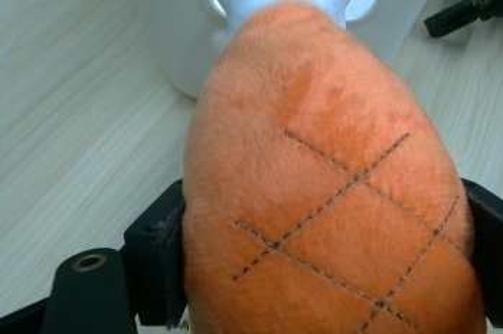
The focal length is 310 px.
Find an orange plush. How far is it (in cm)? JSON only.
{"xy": [329, 222], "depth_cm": 6.4}
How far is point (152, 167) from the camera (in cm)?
21.9
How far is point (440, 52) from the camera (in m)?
0.29
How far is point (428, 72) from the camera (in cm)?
28.4
